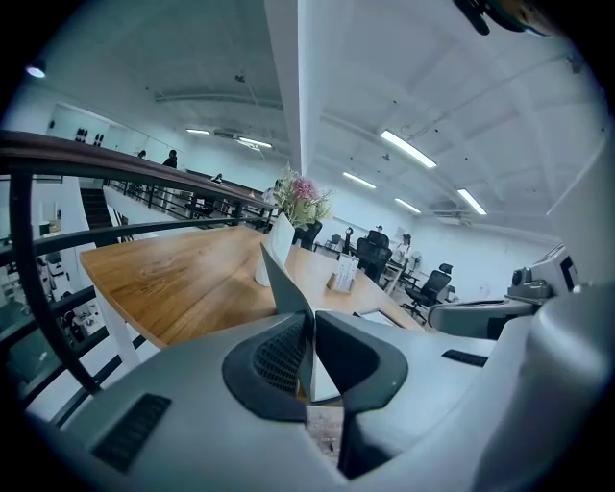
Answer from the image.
| point (221, 153) farther than point (379, 135) by | 1.95 m. |
| point (357, 189) farther than point (292, 152) by | 2.78 m. |
| point (407, 183) farther than point (347, 144) by | 0.60 m. |
